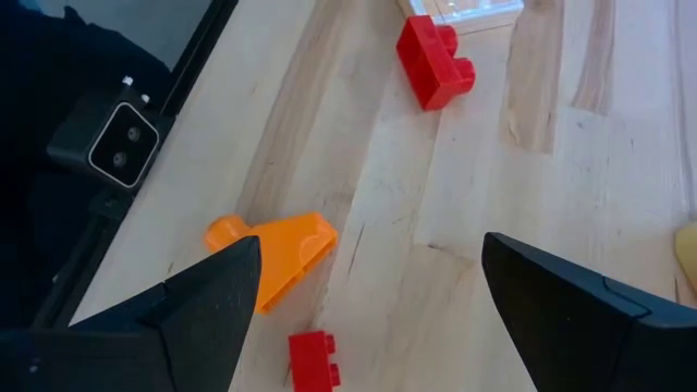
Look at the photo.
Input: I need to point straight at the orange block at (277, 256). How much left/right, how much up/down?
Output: Left 5 cm, then down 5 cm.
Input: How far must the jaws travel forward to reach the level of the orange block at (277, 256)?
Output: 8 cm.
